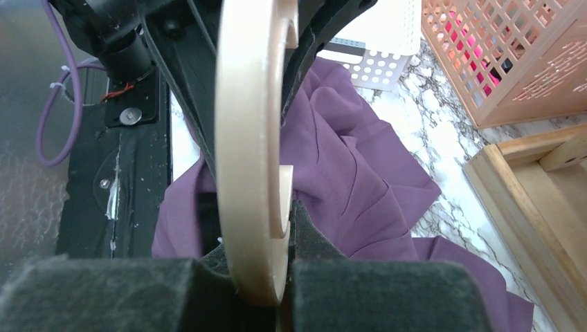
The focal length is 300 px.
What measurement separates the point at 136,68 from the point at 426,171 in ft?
1.378

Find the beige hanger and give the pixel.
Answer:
[253, 138]

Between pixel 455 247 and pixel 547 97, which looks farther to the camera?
pixel 547 97

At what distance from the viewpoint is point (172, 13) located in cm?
12.0

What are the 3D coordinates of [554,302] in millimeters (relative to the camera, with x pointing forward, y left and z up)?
(286, -250, -130)

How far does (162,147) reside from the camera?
0.396 m

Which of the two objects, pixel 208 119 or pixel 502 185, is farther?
pixel 502 185

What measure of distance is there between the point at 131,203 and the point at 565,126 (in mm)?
581

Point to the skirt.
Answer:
[360,172]

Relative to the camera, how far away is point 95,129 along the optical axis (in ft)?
1.339

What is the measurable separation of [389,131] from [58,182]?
422 millimetres

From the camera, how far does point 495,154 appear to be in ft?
1.076

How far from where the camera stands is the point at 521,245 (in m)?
0.310

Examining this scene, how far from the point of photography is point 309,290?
31mm

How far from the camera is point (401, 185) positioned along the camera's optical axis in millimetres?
351

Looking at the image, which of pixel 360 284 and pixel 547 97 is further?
pixel 547 97

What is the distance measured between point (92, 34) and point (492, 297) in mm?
513

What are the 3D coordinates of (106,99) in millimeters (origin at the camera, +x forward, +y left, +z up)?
(428, 271, 98)

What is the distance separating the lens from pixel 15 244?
0.336 m
